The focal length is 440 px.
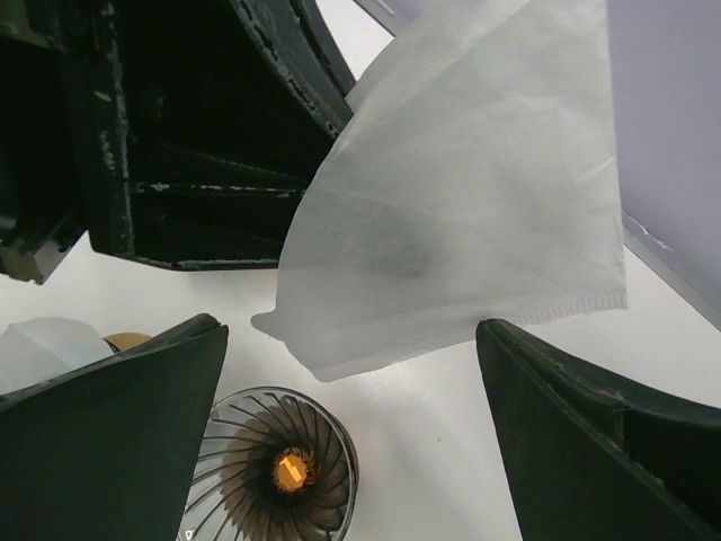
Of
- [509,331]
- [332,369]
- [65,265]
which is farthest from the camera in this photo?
[65,265]

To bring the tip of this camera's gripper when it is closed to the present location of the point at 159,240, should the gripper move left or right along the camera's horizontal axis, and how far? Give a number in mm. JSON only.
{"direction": "left", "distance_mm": 46}

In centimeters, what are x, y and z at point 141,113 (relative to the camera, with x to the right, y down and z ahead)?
(-4.1, -2.9, 8.3)

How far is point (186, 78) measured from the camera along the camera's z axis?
85 millimetres

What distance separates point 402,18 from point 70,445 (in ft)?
2.443

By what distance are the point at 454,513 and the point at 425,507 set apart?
0.028 m

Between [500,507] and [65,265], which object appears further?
[65,265]

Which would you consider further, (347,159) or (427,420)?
(427,420)

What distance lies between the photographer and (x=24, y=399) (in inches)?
2.85

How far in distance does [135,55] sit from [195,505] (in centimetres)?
28.4

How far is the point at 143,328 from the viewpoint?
0.498 meters

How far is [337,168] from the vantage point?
97mm

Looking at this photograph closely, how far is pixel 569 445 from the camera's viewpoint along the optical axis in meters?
0.085

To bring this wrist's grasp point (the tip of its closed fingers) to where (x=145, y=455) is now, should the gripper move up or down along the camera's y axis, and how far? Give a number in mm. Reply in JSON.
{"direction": "down", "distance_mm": 22}

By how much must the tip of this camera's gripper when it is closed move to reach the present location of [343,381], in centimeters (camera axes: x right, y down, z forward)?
(-1.3, 10.3, 32.3)

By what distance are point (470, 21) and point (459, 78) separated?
10 mm

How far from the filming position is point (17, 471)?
5.8 cm

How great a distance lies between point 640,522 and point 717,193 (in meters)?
0.500

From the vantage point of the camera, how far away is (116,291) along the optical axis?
516mm

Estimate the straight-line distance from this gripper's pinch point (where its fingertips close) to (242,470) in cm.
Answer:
21.7

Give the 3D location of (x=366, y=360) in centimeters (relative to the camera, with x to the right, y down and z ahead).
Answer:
(0.3, 3.1, 14.9)

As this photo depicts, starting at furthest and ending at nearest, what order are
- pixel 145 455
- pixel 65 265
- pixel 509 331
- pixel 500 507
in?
pixel 65 265, pixel 500 507, pixel 509 331, pixel 145 455

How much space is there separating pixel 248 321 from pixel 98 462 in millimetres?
431

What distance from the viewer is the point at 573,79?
0.089 metres

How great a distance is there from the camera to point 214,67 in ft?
0.272

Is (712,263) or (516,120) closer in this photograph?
(516,120)

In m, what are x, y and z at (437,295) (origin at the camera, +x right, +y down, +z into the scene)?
(0.023, 0.008, 0.126)
